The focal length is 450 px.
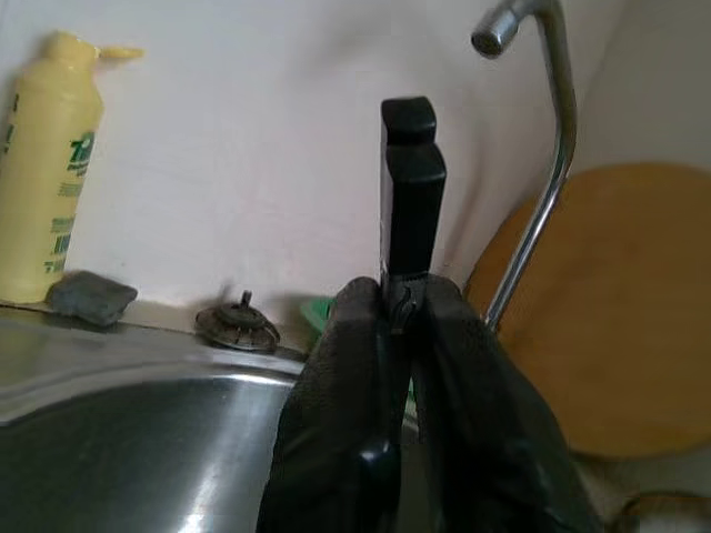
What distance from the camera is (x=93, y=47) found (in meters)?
0.298

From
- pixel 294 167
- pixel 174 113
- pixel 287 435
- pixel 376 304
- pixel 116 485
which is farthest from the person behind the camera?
pixel 294 167

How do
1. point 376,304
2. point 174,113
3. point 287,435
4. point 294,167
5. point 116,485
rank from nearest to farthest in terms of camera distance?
point 287,435 → point 376,304 → point 116,485 → point 174,113 → point 294,167

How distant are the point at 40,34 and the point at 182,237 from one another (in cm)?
16.5

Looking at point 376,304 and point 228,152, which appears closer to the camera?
point 376,304

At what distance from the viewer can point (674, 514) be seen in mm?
275

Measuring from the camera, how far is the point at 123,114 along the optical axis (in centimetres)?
32.7

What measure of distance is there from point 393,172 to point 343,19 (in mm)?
357

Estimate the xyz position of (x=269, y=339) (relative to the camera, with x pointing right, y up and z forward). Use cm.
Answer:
(-7.6, -6.9, 39.6)

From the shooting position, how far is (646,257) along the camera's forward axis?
0.398 meters

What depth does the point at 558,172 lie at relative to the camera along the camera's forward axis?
406mm

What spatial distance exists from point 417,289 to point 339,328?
0.058ft

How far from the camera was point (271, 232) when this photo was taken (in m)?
0.411

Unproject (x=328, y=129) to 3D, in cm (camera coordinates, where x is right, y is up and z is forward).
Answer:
(-2.5, 11.8, 40.2)

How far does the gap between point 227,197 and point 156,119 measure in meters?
0.080

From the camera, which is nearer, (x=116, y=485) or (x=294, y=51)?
(x=116, y=485)

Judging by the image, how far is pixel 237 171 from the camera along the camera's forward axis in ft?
1.246

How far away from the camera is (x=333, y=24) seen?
0.375 m

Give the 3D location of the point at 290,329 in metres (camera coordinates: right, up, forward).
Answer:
(-0.064, -0.066, 0.438)

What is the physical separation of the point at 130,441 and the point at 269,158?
0.239 m

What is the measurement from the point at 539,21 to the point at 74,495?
42.9cm

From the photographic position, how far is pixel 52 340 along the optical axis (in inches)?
11.79

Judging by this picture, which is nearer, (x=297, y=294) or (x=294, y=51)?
(x=294, y=51)
